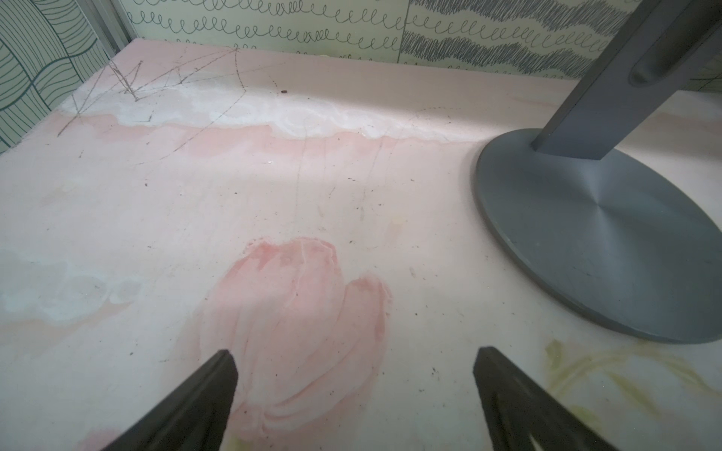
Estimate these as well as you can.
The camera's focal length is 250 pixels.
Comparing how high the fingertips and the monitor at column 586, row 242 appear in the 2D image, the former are lower.
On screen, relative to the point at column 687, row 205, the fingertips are lower.
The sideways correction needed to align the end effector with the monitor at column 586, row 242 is 17.2 cm to the right.
